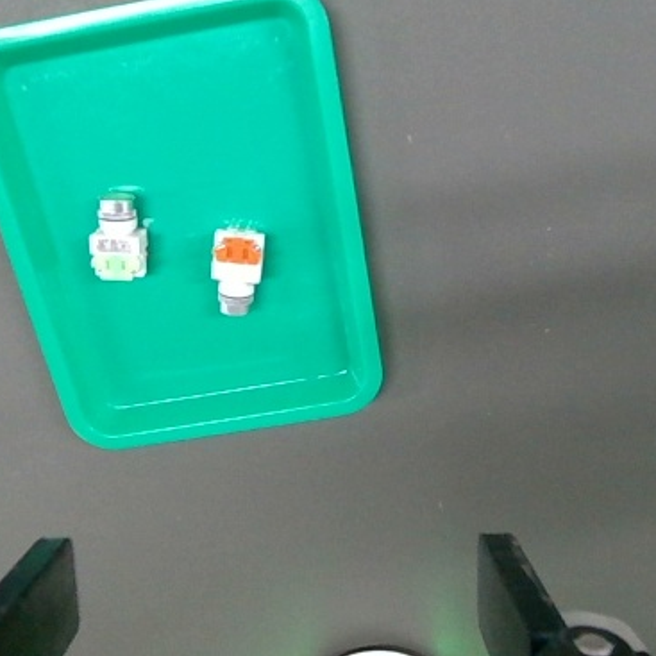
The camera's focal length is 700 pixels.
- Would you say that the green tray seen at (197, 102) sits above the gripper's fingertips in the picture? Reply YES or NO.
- YES.
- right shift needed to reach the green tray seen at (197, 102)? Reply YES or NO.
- NO
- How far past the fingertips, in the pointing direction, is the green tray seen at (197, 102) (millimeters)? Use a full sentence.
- Projected onto the approach axis, the distance from the fingertips to the green tray seen at (197, 102) comes to 361 mm.
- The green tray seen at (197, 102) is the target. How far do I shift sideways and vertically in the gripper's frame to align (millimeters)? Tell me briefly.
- You'd move 83 mm to the left and 191 mm up.
